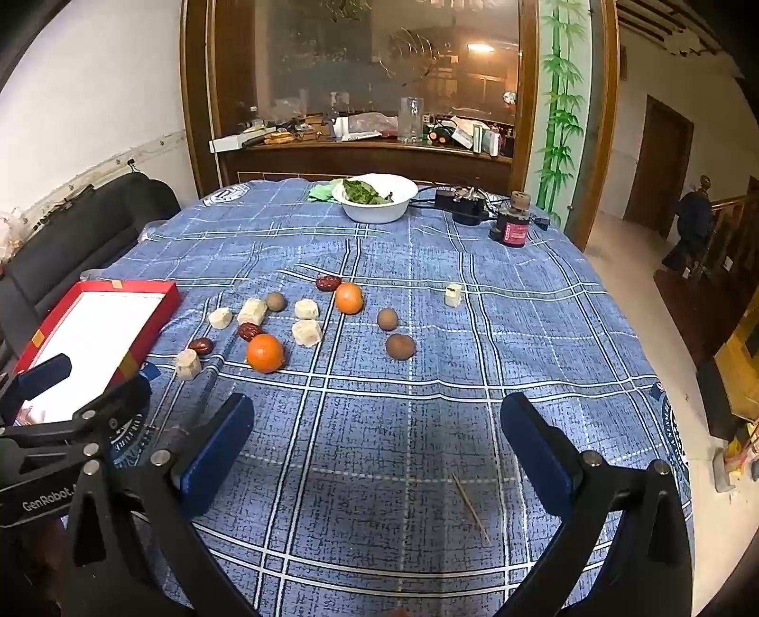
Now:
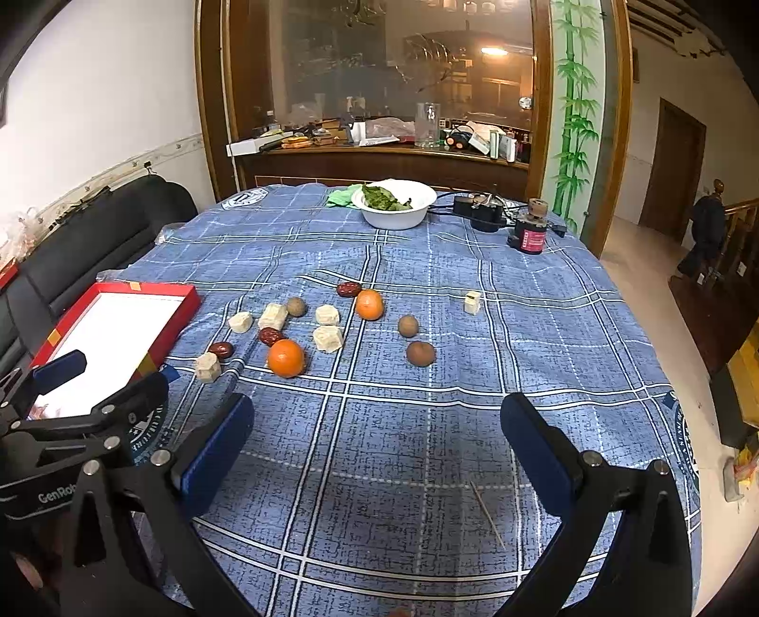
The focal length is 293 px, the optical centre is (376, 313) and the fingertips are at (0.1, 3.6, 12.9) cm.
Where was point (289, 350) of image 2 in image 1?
[268, 345]
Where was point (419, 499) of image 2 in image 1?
[400, 494]
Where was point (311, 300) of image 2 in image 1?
[291, 294]
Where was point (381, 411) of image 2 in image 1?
[361, 405]
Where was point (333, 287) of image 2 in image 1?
[313, 281]
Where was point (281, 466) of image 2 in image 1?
[261, 462]
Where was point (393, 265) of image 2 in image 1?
[373, 259]
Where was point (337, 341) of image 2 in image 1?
[316, 335]
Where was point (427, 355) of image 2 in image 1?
[407, 348]
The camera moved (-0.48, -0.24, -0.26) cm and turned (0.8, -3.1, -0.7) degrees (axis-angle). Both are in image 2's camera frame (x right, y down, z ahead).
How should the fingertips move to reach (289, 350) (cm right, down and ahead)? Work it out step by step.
In image 1: (268, 345)
Lens distortion: small
Corrected for the turn = (268, 345) rotated by (-0.8, 3.1, 0.7) degrees = (285, 347)
Shift in x = 285 - 289 = -4 px, too small to triangulate
Depth ~ 23.0 cm
Right of the camera ~ -7.1 cm
Down from the camera ~ 3.1 cm
Offset = (right, down, depth) - fingertips = (-7.1, 3.1, 23.0) - (0.1, 3.6, 12.9) = (-7.2, -0.5, 10.1) cm
Would the fingertips close on that exact spot? no
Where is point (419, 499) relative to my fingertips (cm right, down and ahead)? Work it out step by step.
In image 1: (400, 494)
Lens distortion: too large to triangulate
Depth ~ 15.9 cm
Right of the camera ~ 2.8 cm
Down from the camera ~ 12.0 cm
Offset = (right, down, depth) - fingertips = (2.8, 12.0, 15.9) - (0.1, 3.6, 12.9) = (2.7, 8.4, 3.0) cm
Would the fingertips close on that exact spot? no
